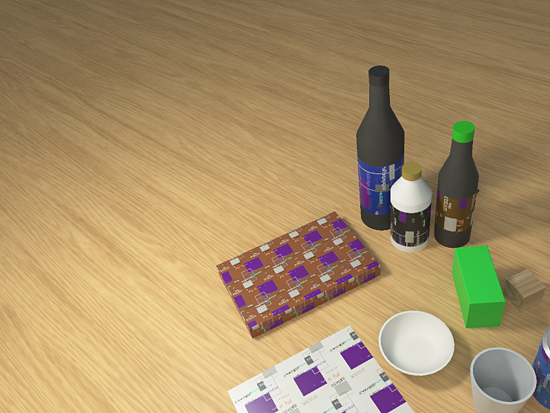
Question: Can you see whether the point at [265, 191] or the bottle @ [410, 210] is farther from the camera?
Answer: The point at [265, 191].

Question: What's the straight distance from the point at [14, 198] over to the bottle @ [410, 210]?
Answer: 33.7 inches.

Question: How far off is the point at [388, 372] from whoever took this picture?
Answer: 31.0 inches.

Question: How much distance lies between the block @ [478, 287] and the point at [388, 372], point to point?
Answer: 7.0 inches.

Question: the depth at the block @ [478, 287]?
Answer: 31.1 inches.

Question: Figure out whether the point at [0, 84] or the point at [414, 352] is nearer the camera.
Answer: The point at [414, 352].

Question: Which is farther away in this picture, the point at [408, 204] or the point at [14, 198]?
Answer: The point at [14, 198].

